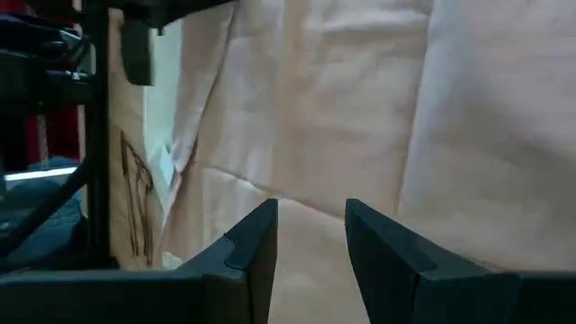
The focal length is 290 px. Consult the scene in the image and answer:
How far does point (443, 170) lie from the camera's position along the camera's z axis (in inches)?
6.77

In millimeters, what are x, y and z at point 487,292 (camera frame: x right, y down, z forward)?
(29, 19, 42)

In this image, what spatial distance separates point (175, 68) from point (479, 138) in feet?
1.080

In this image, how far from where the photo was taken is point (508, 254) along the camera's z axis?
0.156m

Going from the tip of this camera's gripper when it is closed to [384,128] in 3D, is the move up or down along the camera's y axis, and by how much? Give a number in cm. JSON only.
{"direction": "up", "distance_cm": 4.2}

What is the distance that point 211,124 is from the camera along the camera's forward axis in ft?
1.061

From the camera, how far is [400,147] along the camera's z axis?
18.8 cm

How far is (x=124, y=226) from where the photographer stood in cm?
55.5

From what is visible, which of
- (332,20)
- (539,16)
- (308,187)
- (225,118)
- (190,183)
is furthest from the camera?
(190,183)

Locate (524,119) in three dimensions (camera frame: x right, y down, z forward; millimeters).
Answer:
(117, -22, 144)

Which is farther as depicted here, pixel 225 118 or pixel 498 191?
pixel 225 118

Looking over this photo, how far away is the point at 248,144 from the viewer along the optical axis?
28.6 cm

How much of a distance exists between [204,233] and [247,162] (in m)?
0.130

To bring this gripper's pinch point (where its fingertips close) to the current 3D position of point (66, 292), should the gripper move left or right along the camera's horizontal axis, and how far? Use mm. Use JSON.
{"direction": "left", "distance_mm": 36}

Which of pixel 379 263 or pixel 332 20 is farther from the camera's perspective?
pixel 332 20

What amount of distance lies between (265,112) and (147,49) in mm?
104

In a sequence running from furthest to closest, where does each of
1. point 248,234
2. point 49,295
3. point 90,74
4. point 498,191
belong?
1. point 90,74
2. point 498,191
3. point 248,234
4. point 49,295

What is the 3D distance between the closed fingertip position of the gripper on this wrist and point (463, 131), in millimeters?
109

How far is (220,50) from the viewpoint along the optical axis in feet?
0.971

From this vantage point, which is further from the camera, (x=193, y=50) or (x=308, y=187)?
(x=193, y=50)

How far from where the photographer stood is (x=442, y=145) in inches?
6.73

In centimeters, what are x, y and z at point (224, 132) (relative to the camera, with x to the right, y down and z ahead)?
(-6.8, -3.2, 30.9)

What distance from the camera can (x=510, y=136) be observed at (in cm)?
14.9

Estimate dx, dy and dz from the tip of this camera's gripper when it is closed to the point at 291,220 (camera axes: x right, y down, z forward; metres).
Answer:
(-0.008, 0.032, 0.150)

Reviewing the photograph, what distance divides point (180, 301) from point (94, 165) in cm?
63.9

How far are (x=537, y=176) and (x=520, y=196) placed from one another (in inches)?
0.49

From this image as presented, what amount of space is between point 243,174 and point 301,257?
0.100 m
